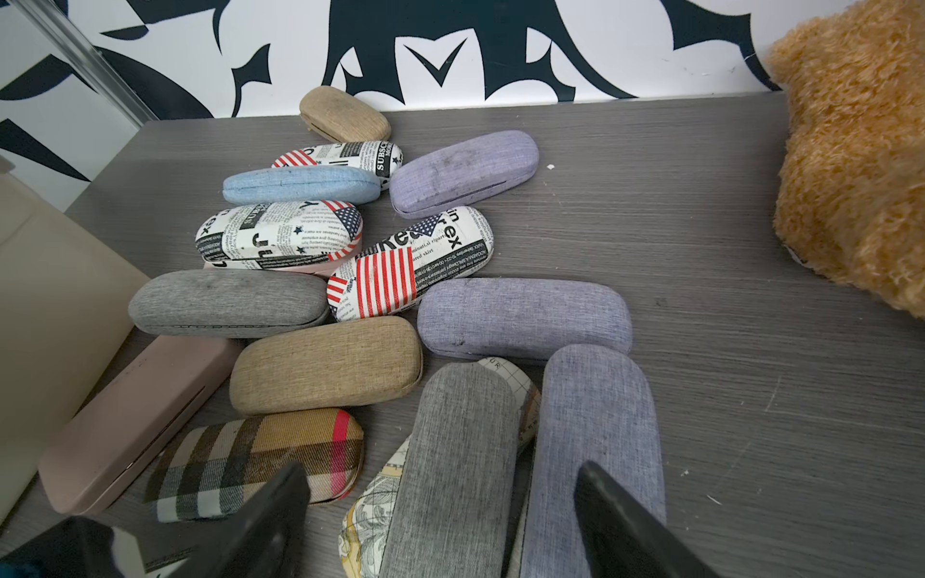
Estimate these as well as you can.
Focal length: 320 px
Suppose you stand behind the camera facing the same way. Which shoulder, right or left, is the grey case at (242, 304) farther from? Answer in JSON. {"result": "right"}
If the camera pans steadily, which direction, left or right, keeps the grey case at (242, 304) in view the longest? Answer in JSON. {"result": "left"}
If this photo were flipped horizontally, which side would the plaid case at (213, 468) be on, left or right? Answer in JSON. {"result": "right"}
